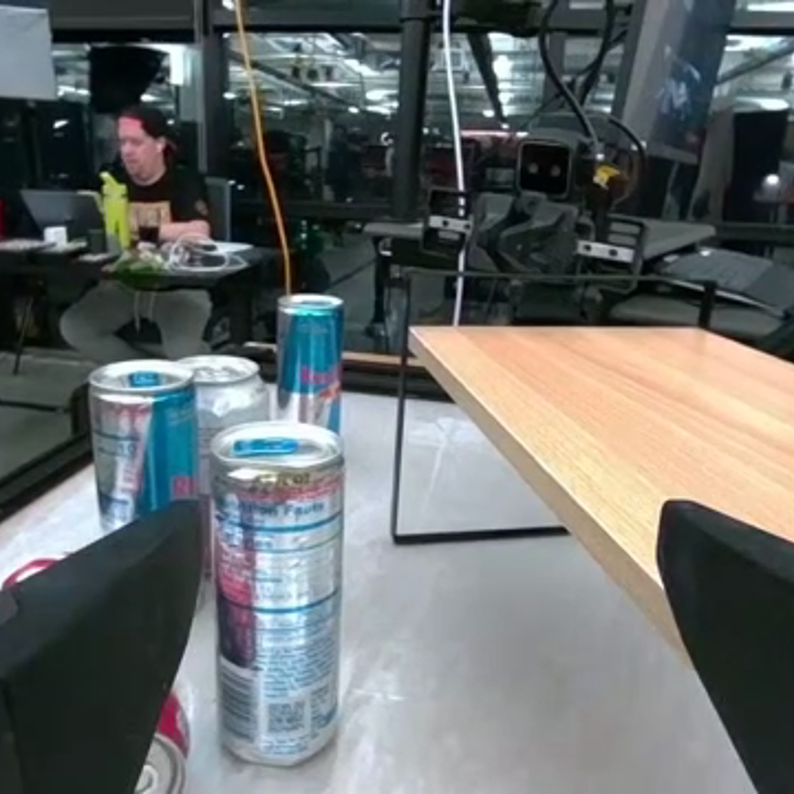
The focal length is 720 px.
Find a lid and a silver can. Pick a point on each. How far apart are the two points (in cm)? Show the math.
Lid: at (146, 376), depth ~ 36.0 cm
Silver can: at (279, 462), depth ~ 26.6 cm
Difference across the image ~ 8.5 cm
Depth difference = 36.0 - 26.6 = 9.4 cm
Total distance = sqrt(difference across the image**2 + depth difference**2) = sqrt(8.5**2 + 9.4**2) = 12.7 cm
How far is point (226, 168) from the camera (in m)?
3.547
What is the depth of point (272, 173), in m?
3.537
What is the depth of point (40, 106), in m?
3.241
